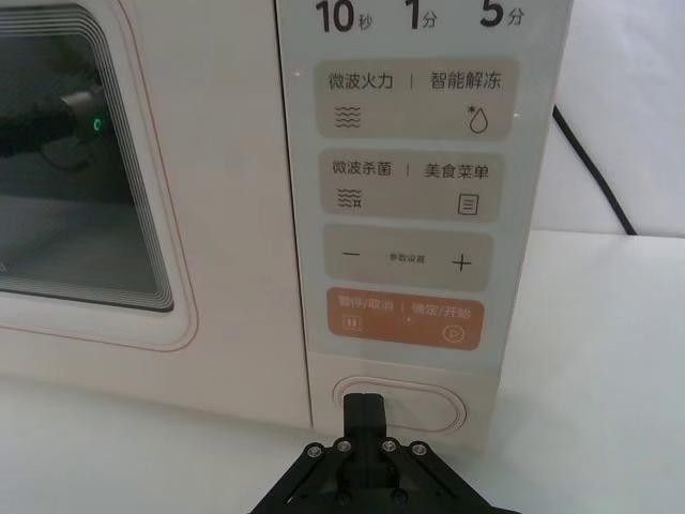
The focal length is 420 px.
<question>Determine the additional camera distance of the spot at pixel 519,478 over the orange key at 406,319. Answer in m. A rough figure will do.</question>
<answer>approximately 0.04 metres</answer>
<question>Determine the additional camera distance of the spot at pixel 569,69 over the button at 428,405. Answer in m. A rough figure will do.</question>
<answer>approximately 0.18 metres</answer>
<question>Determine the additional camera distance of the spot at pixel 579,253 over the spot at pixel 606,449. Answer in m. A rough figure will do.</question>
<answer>approximately 0.17 metres</answer>
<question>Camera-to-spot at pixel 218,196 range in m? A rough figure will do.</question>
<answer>approximately 0.15 metres</answer>
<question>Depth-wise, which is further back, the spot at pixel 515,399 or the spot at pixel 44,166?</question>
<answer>the spot at pixel 515,399</answer>
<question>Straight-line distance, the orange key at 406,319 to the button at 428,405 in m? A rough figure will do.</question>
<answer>approximately 0.04 metres</answer>
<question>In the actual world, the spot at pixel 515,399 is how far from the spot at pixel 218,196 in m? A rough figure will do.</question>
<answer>approximately 0.20 metres</answer>
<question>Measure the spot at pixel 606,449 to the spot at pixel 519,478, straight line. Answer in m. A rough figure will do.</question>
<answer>approximately 0.05 metres</answer>
